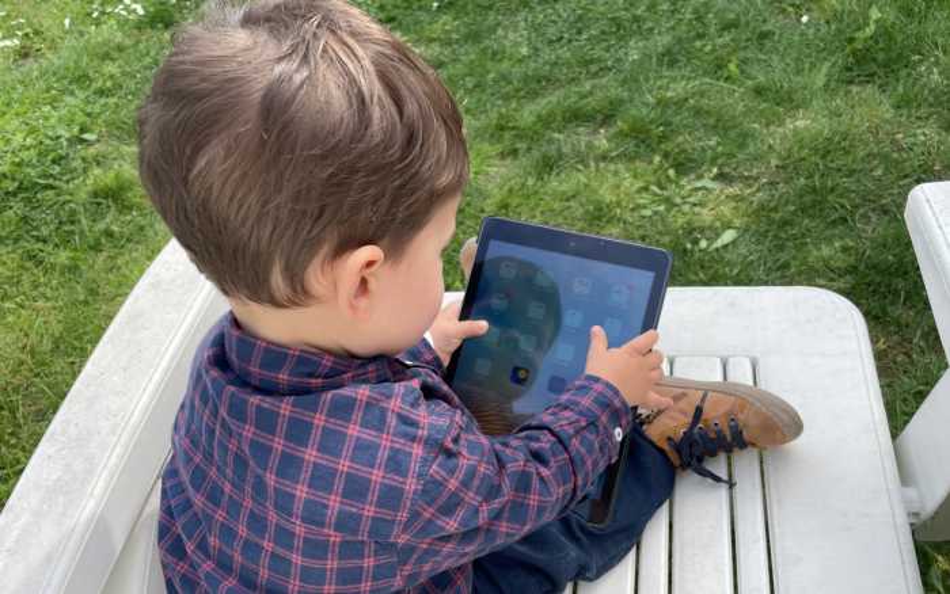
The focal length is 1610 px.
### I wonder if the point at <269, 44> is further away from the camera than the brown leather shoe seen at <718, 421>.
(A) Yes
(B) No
(B) No

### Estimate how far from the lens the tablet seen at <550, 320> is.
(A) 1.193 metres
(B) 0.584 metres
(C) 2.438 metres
(A) 1.193 metres

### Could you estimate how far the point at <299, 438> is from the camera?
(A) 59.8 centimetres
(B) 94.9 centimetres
(B) 94.9 centimetres

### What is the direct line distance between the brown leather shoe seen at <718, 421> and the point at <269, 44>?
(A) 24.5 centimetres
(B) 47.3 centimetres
(B) 47.3 centimetres

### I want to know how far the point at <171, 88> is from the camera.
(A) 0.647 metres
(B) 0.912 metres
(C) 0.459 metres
(B) 0.912 metres

